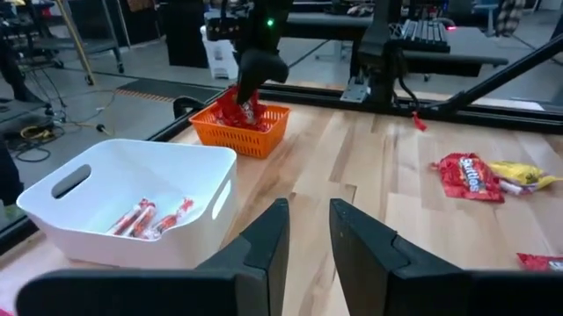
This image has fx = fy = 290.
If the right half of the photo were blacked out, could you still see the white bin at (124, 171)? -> yes
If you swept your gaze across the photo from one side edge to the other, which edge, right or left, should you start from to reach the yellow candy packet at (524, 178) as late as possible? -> left
